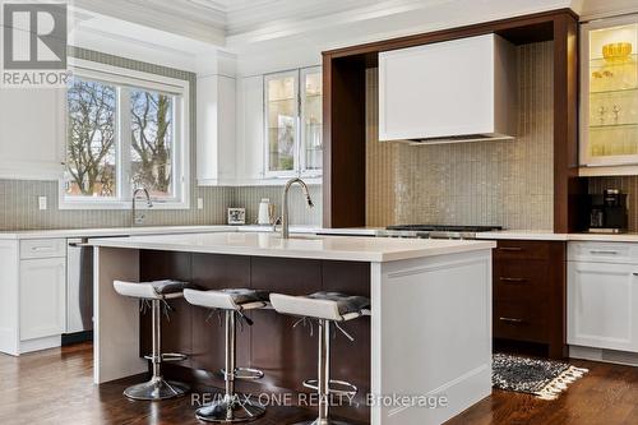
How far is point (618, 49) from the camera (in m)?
4.621
